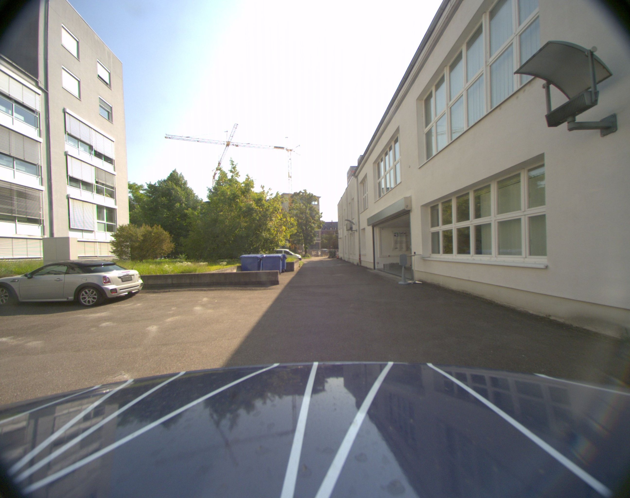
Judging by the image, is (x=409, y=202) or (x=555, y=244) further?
(x=409, y=202)

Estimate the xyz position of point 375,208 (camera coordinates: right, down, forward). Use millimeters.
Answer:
(4063, -2884, 15091)

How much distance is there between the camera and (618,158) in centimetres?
308

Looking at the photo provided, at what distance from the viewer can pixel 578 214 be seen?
3.60 m

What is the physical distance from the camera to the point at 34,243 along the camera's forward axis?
1360 centimetres

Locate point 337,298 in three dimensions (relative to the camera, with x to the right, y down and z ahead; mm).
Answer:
(698, 1550, 7309)

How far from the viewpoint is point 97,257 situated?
59.2 feet

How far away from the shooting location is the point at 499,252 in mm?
5527

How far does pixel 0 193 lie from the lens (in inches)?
473

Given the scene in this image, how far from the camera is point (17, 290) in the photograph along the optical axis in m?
6.47

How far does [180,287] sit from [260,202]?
33.6 ft

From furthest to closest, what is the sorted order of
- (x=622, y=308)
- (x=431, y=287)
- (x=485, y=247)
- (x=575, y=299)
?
(x=431, y=287) > (x=485, y=247) > (x=575, y=299) > (x=622, y=308)

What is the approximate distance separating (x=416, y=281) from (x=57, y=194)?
76.2ft

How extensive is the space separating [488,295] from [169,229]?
113 feet

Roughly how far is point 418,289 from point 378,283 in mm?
2335

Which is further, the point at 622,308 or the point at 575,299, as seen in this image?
the point at 575,299

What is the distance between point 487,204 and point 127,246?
21422 mm

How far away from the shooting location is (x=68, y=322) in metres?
5.63

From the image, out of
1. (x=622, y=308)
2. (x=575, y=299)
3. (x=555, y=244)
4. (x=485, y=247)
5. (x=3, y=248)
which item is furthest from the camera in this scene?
(x=3, y=248)

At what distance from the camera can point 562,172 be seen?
3.80 meters

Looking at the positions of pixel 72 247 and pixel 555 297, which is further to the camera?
pixel 72 247

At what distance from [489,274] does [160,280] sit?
1127 centimetres

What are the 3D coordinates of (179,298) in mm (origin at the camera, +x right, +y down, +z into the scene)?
(-4962, 1722, 8028)
